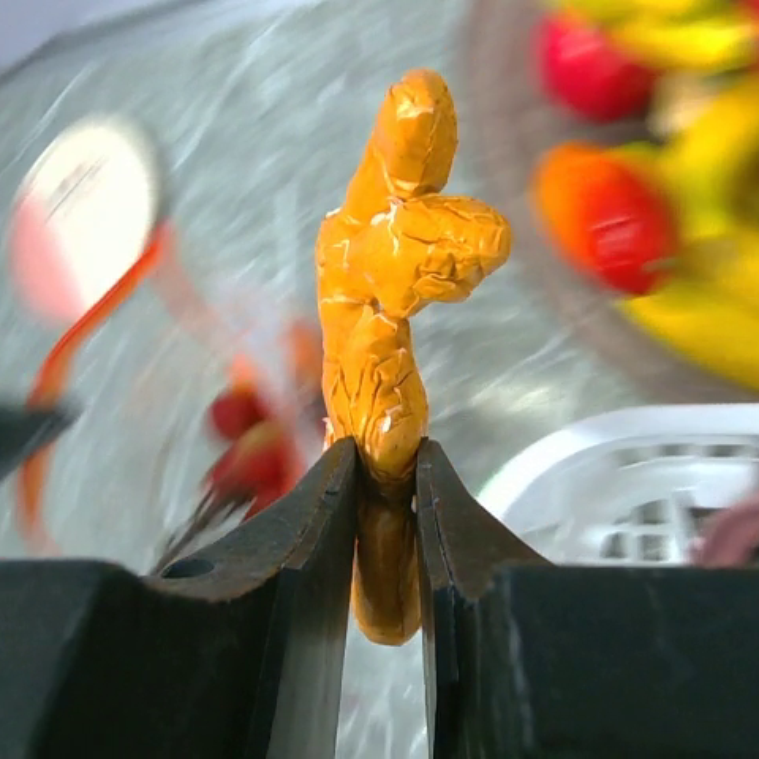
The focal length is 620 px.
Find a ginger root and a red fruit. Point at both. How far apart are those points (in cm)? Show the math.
Ginger root: pixel (402, 249), depth ≈ 13.5 cm
Red fruit: pixel (589, 75), depth ≈ 35.0 cm
Gap across the image ≈ 17.7 cm
Depth gap = 35.0 - 13.5 = 21.5 cm
Total distance = √(gap across the image² + depth gap²) = √(17.7² + 21.5²) = 27.8 cm
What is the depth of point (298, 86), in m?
0.54
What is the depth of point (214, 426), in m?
0.43
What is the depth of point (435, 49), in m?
0.48
